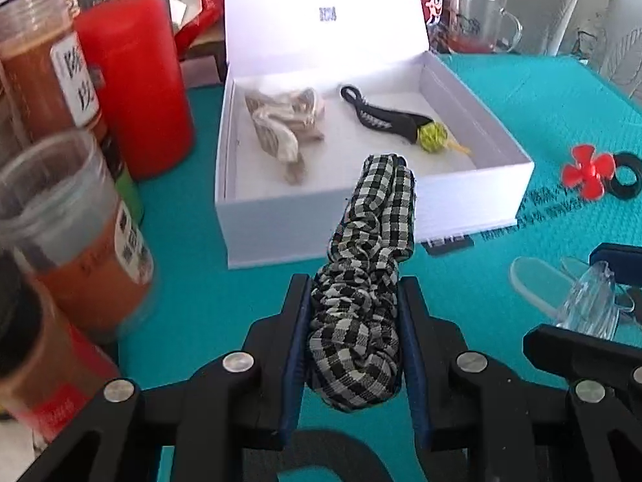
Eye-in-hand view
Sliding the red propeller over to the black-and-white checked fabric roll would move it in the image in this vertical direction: down.
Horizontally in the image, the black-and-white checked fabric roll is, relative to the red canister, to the right.
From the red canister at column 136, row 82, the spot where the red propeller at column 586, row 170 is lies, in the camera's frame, 38.6 cm to the right, 6.7 cm down and 4.6 cm forward.
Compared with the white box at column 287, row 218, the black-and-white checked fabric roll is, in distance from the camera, closer.
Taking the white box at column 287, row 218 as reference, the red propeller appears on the right side in the photo.
